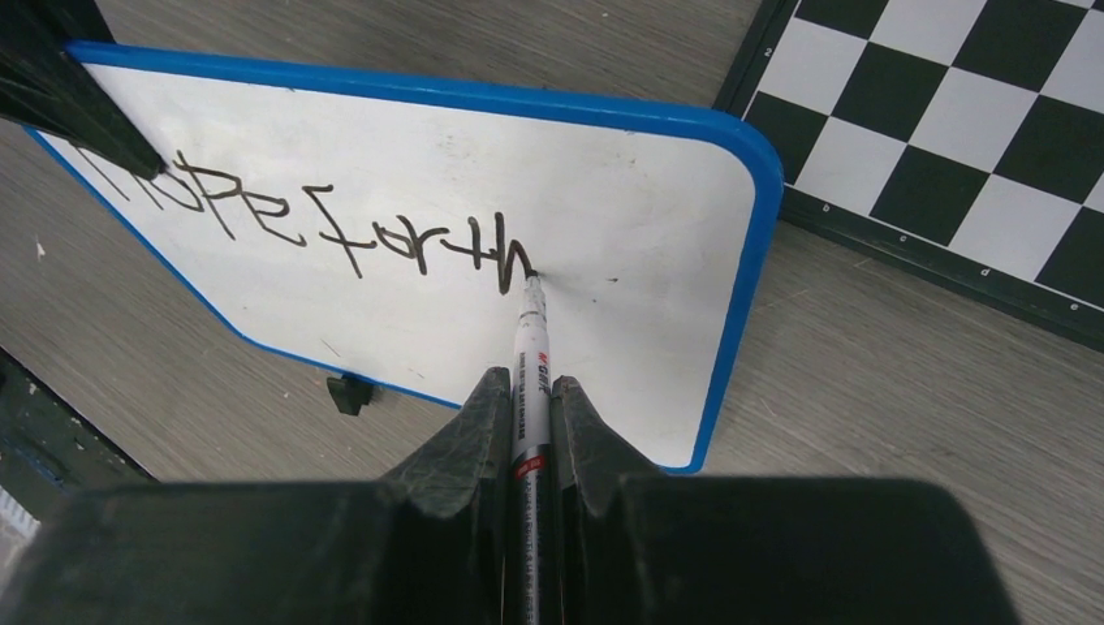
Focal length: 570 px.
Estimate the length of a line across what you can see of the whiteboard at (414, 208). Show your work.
True size ≈ 22.6 cm
Edge pixels: (141, 129), (750, 306)
Size in pixels = √((750 - 141)² + (306 - 129)²) = 634 px
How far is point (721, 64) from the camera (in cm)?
29.1
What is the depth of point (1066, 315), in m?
0.239
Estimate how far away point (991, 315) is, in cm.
26.3
